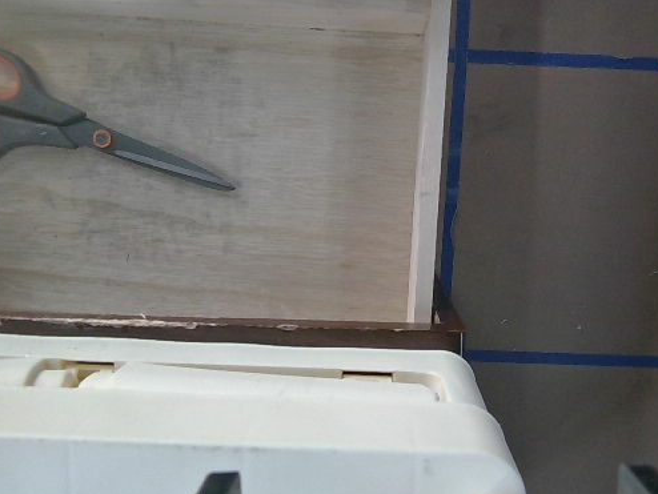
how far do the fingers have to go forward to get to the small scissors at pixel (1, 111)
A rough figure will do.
20 cm

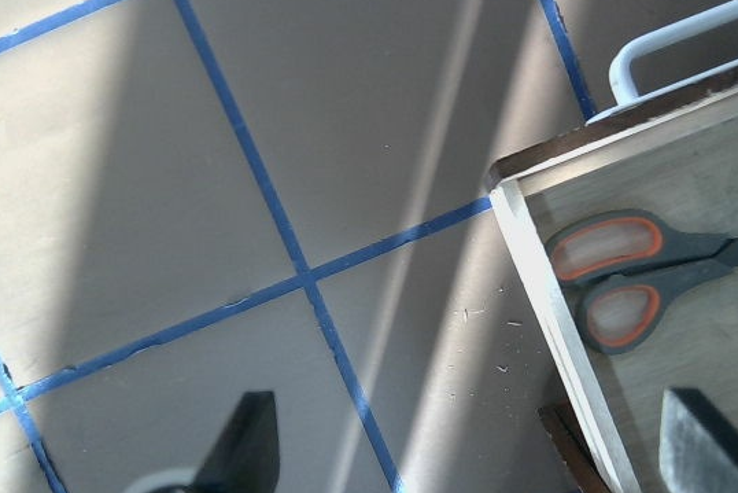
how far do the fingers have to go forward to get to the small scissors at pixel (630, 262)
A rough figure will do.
20 cm

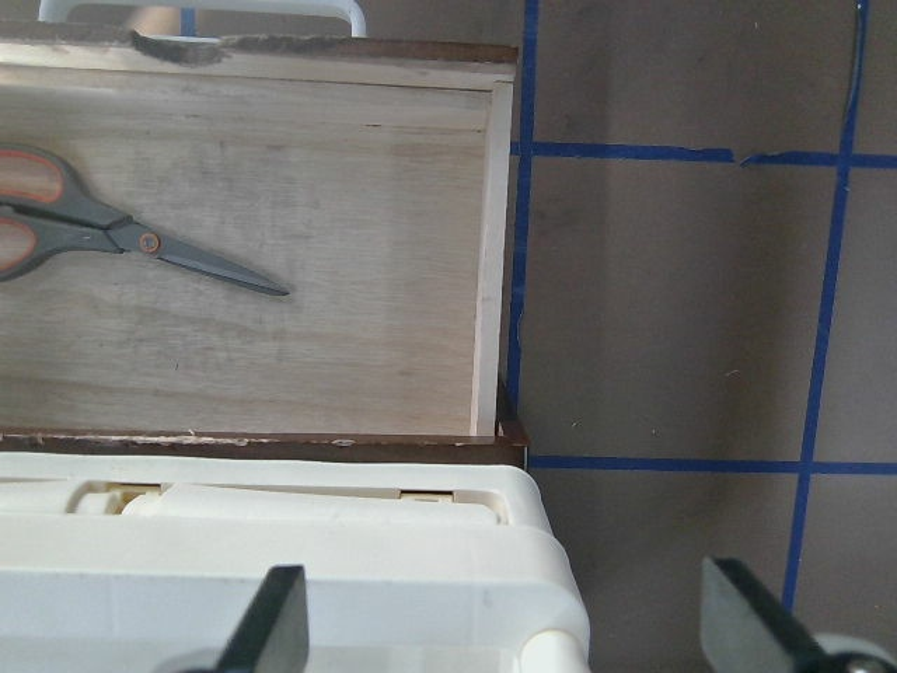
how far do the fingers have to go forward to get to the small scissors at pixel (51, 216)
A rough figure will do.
20 cm

